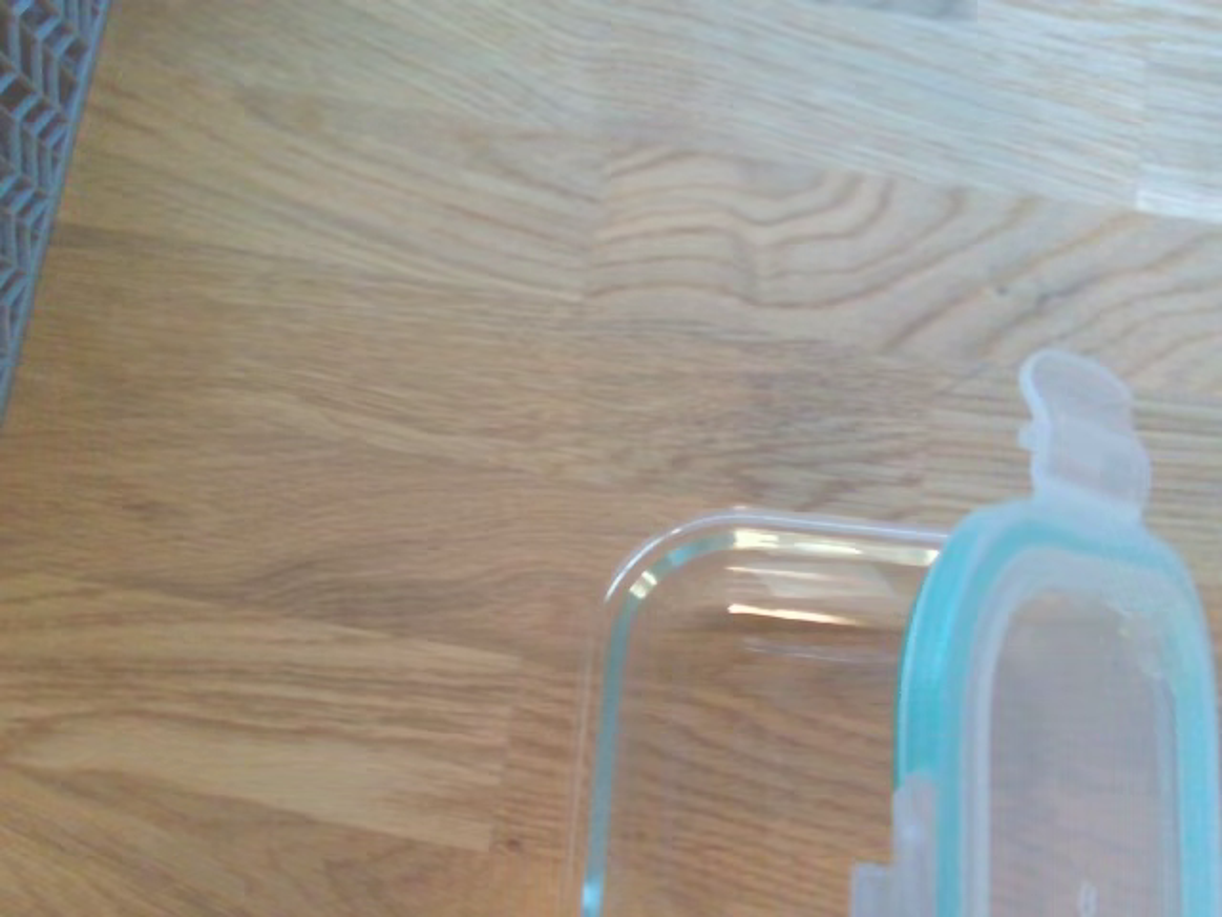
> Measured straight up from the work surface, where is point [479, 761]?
0 millimeters
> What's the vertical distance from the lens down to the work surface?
310 millimeters
